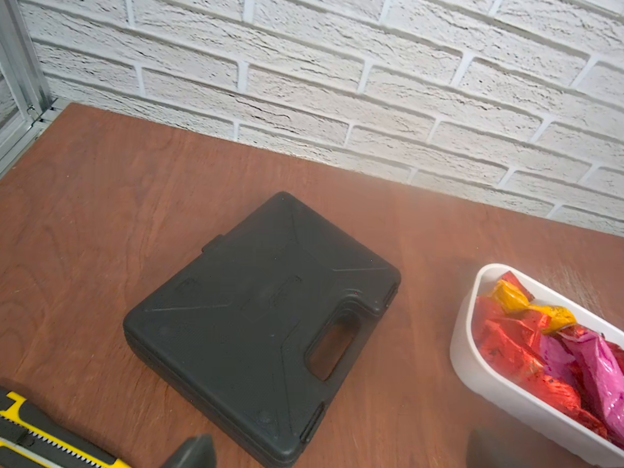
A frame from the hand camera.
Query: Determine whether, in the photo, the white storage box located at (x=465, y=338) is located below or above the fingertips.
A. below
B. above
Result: B
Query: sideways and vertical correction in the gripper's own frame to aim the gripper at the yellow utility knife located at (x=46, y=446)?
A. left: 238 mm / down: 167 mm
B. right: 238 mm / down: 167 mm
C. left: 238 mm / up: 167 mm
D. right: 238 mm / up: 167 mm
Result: A
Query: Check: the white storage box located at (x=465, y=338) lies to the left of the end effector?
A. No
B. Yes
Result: A
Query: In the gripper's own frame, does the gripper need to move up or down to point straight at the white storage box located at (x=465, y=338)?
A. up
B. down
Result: B
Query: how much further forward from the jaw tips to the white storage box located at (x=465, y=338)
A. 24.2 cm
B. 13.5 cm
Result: A
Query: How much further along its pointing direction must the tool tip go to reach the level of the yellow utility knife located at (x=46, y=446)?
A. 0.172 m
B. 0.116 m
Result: B
